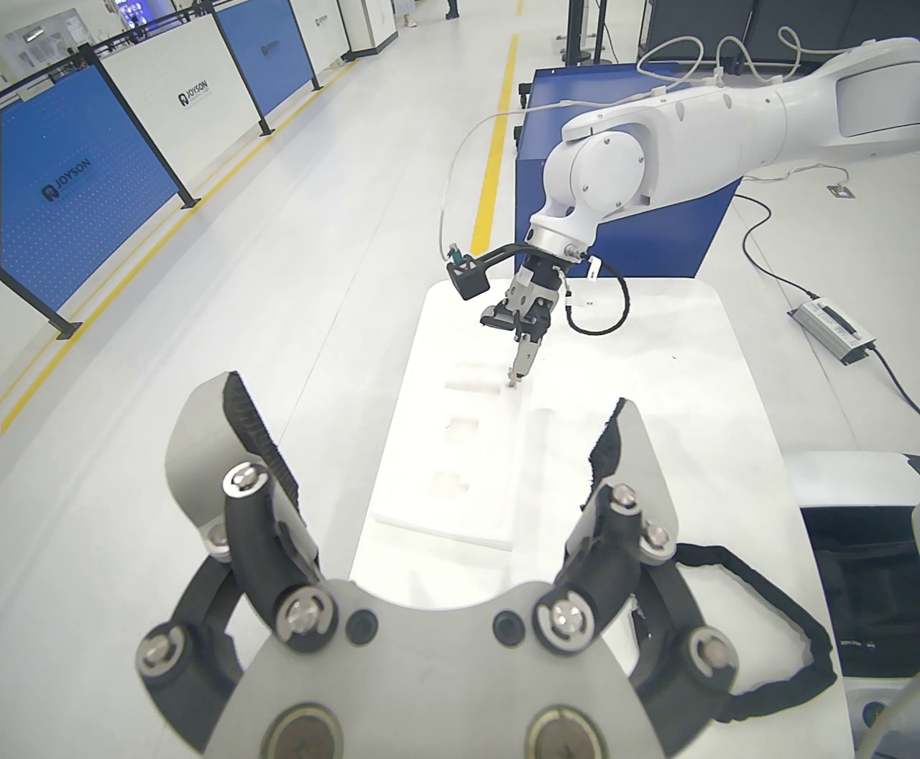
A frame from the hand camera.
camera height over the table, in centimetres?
50.9

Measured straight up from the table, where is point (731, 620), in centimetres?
0.0

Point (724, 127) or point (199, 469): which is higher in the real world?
point (199, 469)

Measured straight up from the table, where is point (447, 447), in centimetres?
2.8

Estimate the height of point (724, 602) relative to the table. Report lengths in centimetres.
0.0

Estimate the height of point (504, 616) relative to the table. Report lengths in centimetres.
43.4

